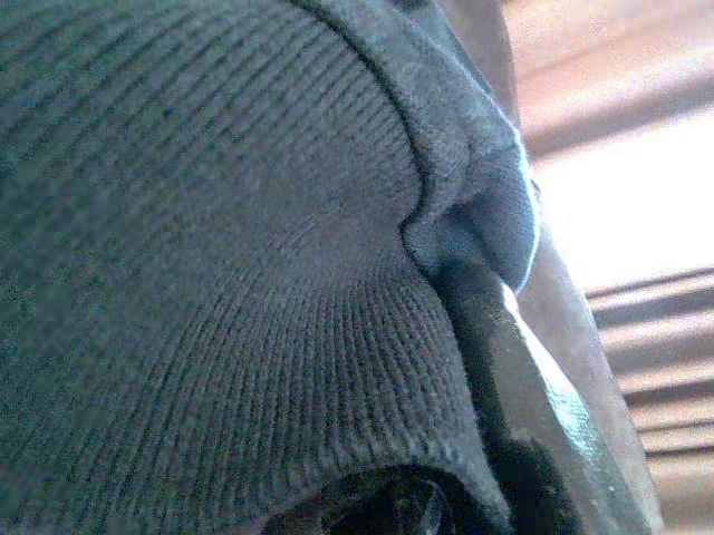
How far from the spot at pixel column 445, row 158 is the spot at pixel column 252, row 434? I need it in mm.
47 millimeters
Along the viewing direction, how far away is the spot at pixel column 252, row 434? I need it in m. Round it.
0.06 meters
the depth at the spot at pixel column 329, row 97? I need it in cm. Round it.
6 centimeters
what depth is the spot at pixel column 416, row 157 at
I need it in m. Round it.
0.07 meters
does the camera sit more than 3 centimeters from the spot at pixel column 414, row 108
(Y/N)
Y
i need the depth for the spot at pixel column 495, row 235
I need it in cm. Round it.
9 centimeters
